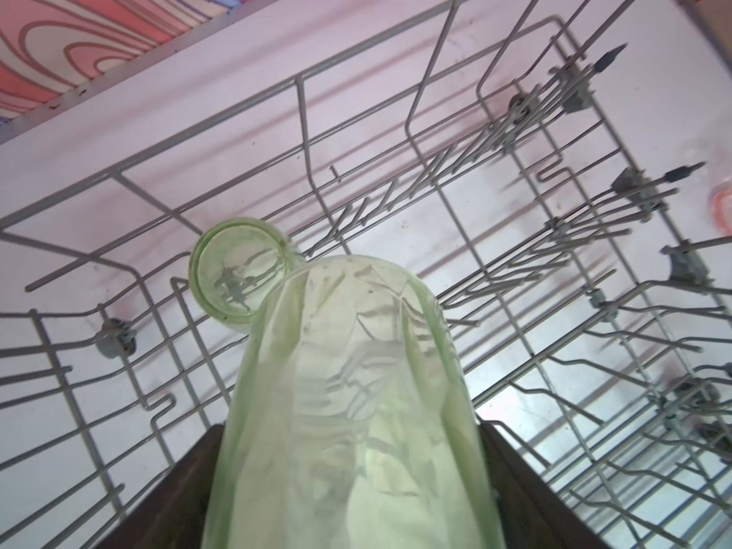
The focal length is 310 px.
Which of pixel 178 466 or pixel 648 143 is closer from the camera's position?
pixel 178 466

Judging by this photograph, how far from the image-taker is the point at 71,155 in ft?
1.01

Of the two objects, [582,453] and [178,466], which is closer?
[178,466]

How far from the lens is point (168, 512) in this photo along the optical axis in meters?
0.06

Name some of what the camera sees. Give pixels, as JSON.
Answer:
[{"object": "yellow-green tumbler", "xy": [349, 380]}]

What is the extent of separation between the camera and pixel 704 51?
0.42 m

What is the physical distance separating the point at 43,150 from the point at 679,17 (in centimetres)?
79.7

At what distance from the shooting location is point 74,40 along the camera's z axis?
0.30m

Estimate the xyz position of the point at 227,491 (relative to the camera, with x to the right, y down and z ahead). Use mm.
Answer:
(-31, 45, 67)

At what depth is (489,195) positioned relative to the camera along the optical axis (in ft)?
1.15

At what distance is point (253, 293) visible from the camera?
19.0 cm

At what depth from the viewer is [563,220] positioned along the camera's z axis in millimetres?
315

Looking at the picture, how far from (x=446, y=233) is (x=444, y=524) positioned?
0.29m

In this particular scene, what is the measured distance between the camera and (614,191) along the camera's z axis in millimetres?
313

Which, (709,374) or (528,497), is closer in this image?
(528,497)

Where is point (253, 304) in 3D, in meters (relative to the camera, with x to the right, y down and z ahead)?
(-0.071, 0.018, 0.189)

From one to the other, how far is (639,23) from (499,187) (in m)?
0.31
